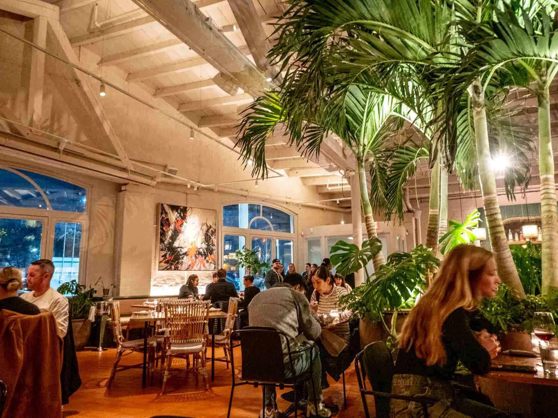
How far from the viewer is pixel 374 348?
2.07 metres

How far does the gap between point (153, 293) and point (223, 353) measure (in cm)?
343

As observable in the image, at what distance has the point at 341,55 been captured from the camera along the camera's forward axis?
10.3 feet

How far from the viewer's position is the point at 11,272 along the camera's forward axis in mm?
3153

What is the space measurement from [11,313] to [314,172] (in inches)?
424

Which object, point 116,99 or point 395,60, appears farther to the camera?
point 116,99

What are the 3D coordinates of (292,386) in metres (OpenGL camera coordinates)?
(0.10, -1.33, -3.07)

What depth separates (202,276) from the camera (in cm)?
1063

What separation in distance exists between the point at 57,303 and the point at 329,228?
412 inches

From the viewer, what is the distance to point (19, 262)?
795 cm

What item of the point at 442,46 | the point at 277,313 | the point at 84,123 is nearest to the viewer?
the point at 442,46

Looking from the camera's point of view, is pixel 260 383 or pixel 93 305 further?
pixel 93 305

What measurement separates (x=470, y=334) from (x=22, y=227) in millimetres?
8543

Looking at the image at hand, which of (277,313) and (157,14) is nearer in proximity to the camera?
(277,313)

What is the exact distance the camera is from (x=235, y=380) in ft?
16.0

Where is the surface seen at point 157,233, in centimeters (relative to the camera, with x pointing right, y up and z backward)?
(-289, -57, -985)

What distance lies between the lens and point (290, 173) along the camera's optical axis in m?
13.4

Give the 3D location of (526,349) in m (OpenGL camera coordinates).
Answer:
(1.56, -0.89, -2.56)

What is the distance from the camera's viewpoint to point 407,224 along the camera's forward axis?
44.4 ft

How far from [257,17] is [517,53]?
3.25 meters

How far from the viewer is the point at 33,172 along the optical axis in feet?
26.7

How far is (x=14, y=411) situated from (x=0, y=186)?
6217mm

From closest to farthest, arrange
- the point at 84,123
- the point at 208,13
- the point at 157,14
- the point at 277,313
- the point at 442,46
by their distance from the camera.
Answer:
the point at 442,46 < the point at 277,313 < the point at 157,14 < the point at 208,13 < the point at 84,123
